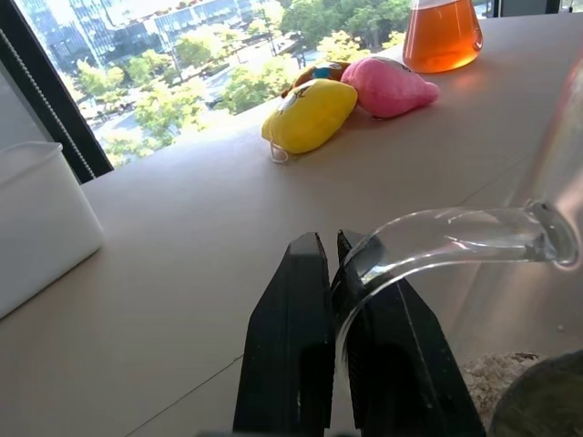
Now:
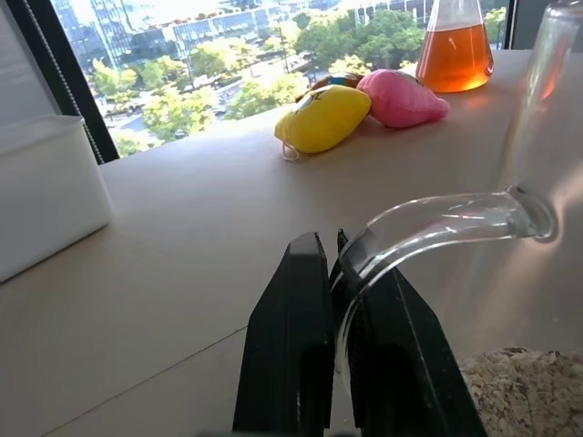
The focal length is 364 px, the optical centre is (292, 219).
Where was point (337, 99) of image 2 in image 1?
[322, 95]
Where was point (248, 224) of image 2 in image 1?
[238, 238]
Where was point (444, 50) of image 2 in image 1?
[430, 28]
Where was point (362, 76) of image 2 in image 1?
[346, 65]
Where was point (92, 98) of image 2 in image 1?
[75, 108]
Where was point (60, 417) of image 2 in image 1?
out of view
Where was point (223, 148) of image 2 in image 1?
[212, 152]
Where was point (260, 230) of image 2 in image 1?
[250, 245]
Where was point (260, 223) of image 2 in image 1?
[251, 236]
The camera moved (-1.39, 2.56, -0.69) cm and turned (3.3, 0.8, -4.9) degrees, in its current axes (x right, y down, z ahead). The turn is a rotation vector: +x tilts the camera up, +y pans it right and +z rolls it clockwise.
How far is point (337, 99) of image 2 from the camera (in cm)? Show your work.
Same point in image 1: (322, 95)
Lens distortion: small
Without the rotation = (322, 95) rotated by (-3.3, -0.8, 4.9) degrees = (326, 121)
Parallax in y = 121 − 99 = 22 px
Pixels from centre = 121 − 219 = -98 px
Depth = (focal length × move down − pixels from centre × move ahead) ÷ parallax = (364 × 2.56 − (-98) × (-0.69)) ÷ 22 = (931.84 − 67.62) ÷ 22 = 864.22 ÷ 22 = 39.3 cm
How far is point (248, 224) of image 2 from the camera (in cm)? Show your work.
Same point in image 1: (238, 238)
Lens distortion: small
Without the rotation = (238, 238) rotated by (-3.3, -0.8, 4.9) degrees = (230, 254)
Parallax in y = 254 − 224 = 30 px
Pixels from centre = 254 − 219 = 35 px
Depth = (focal length × move down − pixels from centre × move ahead) ÷ parallax = (364 × 2.56 − 35 × (-0.69)) ÷ 30 = (931.84 − (-24.15)) ÷ 30 = 955.99 ÷ 30 = 31.9 cm
